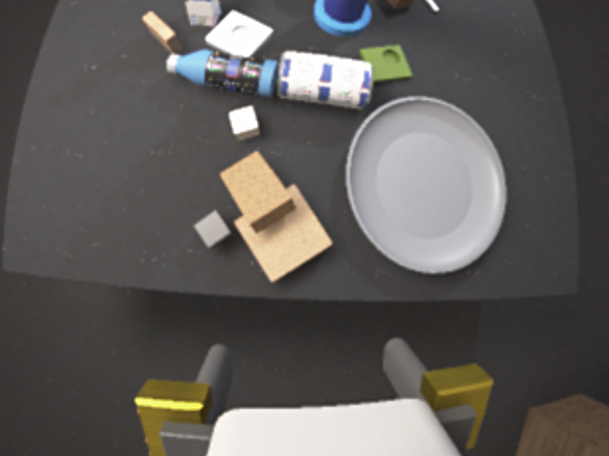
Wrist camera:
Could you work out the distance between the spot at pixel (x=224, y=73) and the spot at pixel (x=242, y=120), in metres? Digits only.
0.071
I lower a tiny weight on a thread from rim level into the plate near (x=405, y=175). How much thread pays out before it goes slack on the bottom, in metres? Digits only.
0.025
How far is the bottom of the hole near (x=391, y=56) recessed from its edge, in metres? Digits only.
0.009
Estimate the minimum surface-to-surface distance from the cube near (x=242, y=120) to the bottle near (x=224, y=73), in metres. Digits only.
0.022
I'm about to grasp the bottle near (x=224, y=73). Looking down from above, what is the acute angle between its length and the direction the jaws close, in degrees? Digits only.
15
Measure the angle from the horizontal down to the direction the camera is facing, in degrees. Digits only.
85
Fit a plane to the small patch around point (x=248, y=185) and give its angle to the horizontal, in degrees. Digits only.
29
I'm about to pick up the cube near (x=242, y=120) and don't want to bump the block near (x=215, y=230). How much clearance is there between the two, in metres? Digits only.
0.104
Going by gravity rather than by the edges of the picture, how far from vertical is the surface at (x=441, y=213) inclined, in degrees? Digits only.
90
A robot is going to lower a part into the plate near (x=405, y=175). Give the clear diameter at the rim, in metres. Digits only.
0.240
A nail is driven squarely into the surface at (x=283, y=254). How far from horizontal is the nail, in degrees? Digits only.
90
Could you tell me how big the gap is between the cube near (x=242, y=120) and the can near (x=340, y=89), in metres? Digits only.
0.040
